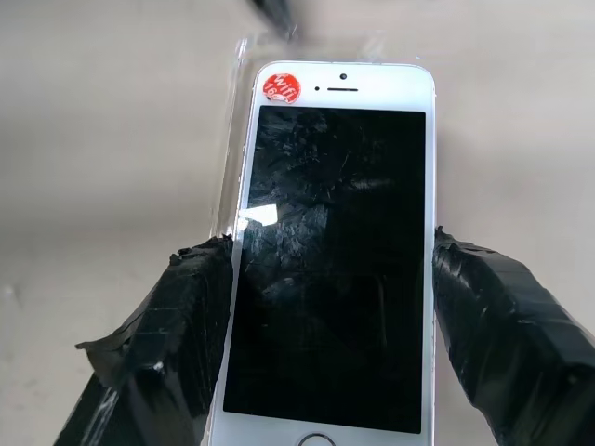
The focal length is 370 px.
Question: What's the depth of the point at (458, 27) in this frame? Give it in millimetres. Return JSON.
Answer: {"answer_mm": 138}

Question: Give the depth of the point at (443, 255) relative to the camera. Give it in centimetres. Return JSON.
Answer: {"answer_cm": 9.0}

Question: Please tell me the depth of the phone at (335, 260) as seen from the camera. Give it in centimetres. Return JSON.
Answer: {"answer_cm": 9.6}

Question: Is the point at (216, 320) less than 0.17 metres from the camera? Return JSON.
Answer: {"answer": true}

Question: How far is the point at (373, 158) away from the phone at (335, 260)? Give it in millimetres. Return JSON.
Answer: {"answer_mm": 31}

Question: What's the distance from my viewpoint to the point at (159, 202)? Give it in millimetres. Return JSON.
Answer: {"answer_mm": 130}

